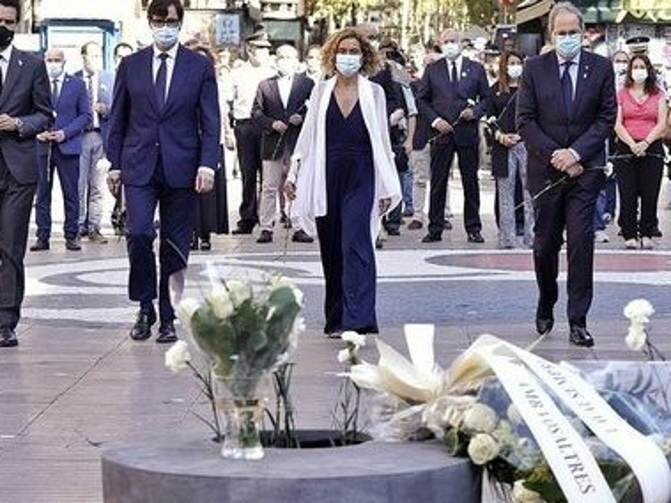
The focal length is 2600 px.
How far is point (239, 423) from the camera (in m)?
6.555
